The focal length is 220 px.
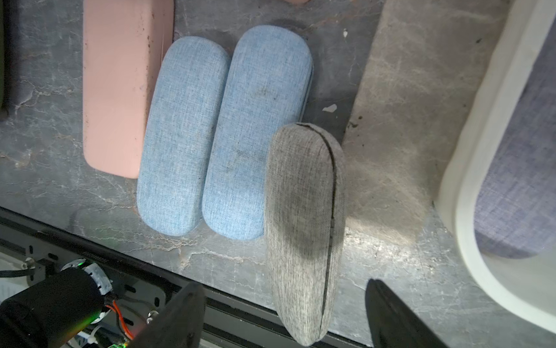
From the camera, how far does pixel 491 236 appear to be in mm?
131

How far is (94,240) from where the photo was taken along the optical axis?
0.268 meters

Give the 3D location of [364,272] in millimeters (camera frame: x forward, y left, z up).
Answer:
(193, -77, -81)

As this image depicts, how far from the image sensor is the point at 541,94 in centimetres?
11.3

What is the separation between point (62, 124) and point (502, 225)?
1.326 ft

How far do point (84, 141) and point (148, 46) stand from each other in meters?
0.106

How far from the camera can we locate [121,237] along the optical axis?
10.13 inches

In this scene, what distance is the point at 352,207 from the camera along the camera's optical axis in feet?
0.501

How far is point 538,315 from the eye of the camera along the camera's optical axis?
0.329 ft

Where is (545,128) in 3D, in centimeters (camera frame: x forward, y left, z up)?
(11.3, -14.5, 2.3)

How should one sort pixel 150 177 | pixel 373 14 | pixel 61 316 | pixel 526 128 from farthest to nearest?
pixel 61 316 → pixel 150 177 → pixel 373 14 → pixel 526 128

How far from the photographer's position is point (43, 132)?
26.1cm

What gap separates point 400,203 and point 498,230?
5.5 centimetres

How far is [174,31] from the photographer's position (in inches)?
7.95

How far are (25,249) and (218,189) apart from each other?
29.0 cm

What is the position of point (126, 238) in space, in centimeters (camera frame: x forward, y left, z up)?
(25.5, 17.0, -6.7)

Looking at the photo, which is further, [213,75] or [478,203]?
[213,75]

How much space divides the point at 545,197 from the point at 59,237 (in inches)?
17.67

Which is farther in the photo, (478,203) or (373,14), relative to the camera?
(373,14)

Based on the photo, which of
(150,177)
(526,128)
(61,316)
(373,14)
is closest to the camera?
(526,128)

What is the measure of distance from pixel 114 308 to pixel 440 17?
0.374 meters

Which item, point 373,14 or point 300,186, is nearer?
point 300,186

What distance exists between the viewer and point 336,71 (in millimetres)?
172
